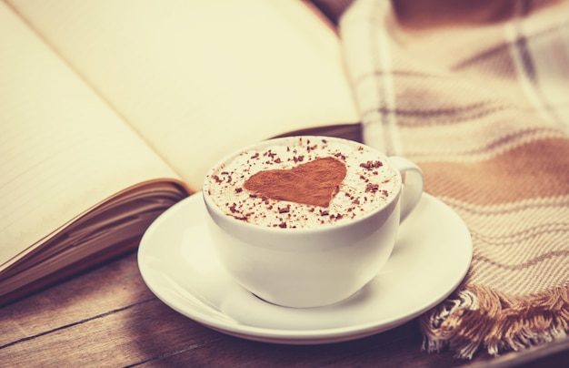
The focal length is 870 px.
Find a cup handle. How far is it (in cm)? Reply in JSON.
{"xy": [408, 184], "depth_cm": 44.7}
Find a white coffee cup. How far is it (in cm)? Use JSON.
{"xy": [312, 248], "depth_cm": 38.4}
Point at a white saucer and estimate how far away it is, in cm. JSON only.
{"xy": [264, 322], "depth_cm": 40.7}
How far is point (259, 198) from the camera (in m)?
0.41
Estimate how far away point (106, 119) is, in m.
0.51
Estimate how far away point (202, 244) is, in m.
0.46
